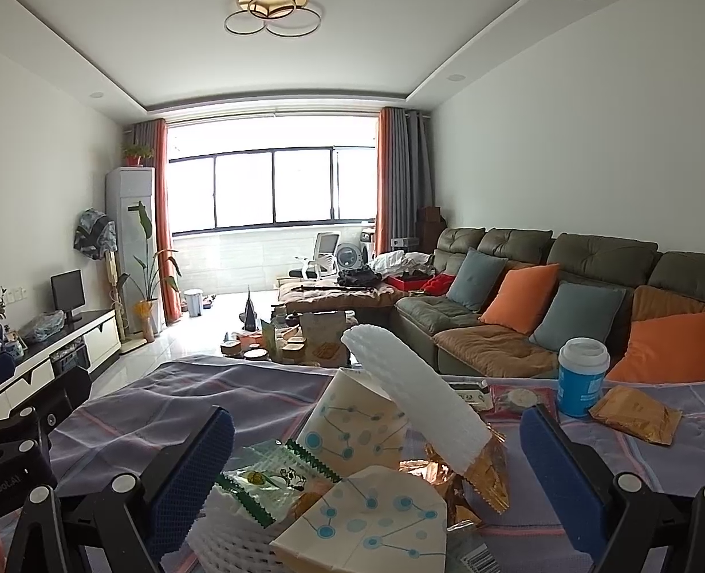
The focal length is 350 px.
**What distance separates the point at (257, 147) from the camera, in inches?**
183.2

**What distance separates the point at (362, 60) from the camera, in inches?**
101.6

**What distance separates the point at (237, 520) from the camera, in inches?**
7.2

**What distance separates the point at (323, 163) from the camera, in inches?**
194.3

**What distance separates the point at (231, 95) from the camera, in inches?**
120.4

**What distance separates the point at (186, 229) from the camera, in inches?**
181.5

